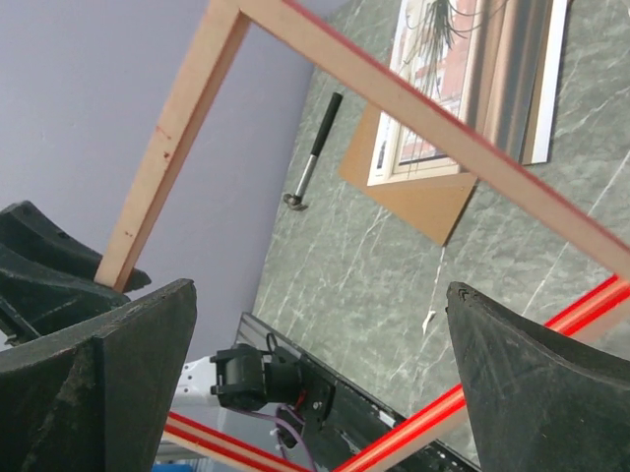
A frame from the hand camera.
What distance is point <74, 273> from the camera at? Measure in centimeters.
35.2
What distance is point <548, 254> from the camera at? Measure in centimeters.
40.3
What distance is point <230, 23> from the camera at? Measure in centimeters.
21.9
What distance is point <609, 292> from the camera at? Measure in centimeters.
26.6
What distance is point <591, 378> from the camera at? Measure in centimeters.
6.4
What distance is point <182, 116> from the camera at? Measure in centimeters.
25.1
Find the distance between point <291, 67> and the camera. Measure in centimeters.
97.2
